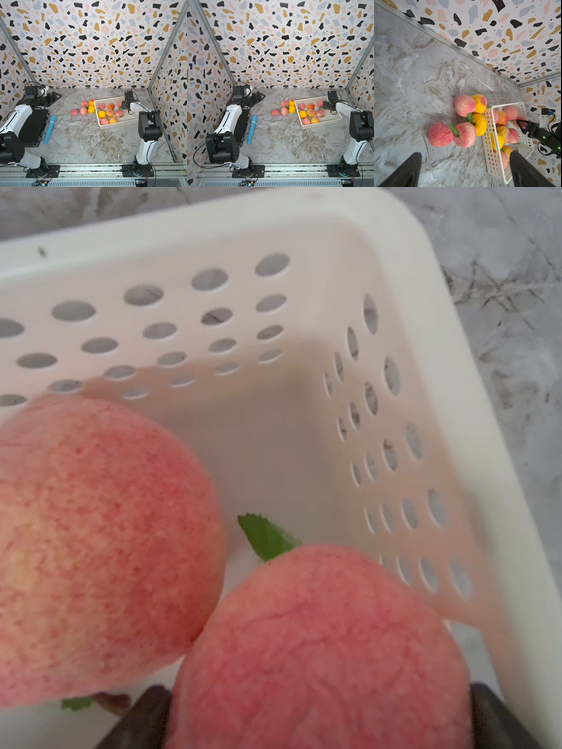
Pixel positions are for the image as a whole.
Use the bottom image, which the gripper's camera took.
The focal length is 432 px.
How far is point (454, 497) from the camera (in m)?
0.091
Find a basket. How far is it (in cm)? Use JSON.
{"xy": [178, 233], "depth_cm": 8.8}
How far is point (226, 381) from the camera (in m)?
0.152
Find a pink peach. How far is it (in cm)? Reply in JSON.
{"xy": [311, 646], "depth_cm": 7.5}
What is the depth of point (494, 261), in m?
0.190
